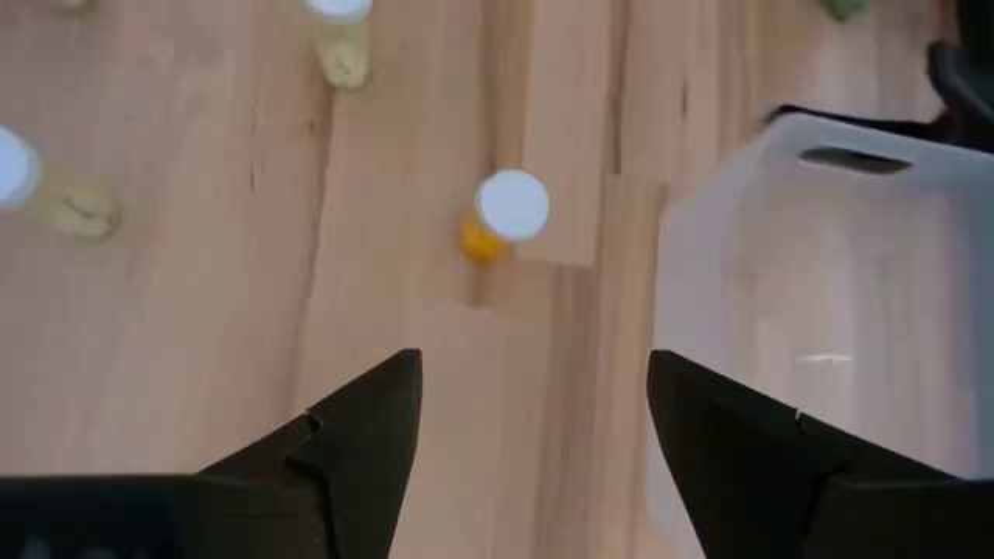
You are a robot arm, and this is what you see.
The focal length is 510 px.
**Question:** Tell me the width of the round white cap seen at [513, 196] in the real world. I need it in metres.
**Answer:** Around 0.027 m across.

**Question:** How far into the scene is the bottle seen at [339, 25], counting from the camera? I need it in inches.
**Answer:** 7.6 in from the camera.

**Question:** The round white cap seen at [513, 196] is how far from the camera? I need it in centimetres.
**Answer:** Somewhere near 18.8 cm.

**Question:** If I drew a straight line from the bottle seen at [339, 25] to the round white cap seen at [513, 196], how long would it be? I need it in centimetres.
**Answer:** Just about 9.4 cm.

